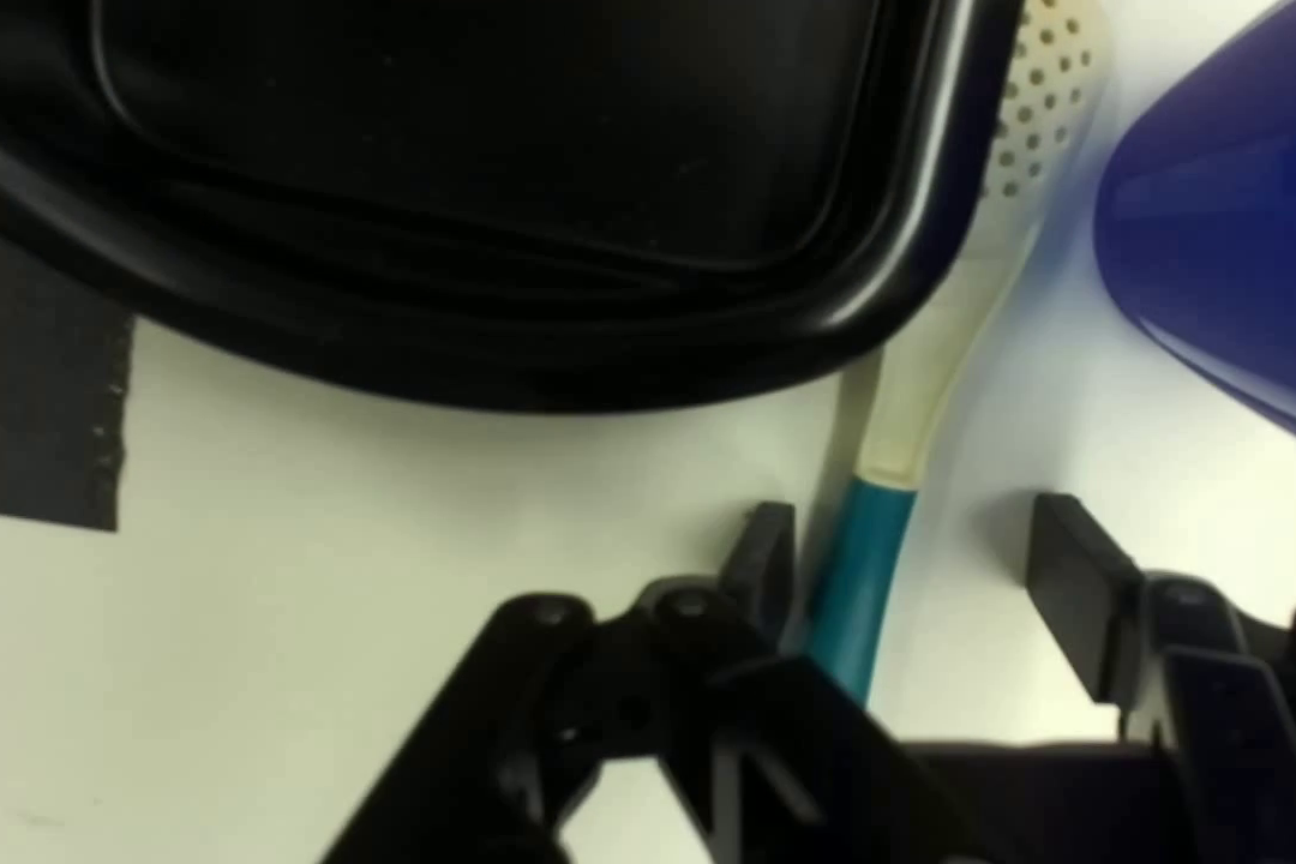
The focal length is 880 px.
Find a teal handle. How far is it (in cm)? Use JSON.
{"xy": [877, 508], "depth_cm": 16.7}
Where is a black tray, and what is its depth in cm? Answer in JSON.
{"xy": [569, 205], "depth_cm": 15.4}
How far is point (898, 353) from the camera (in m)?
0.17
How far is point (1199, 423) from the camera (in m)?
0.18
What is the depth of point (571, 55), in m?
0.15
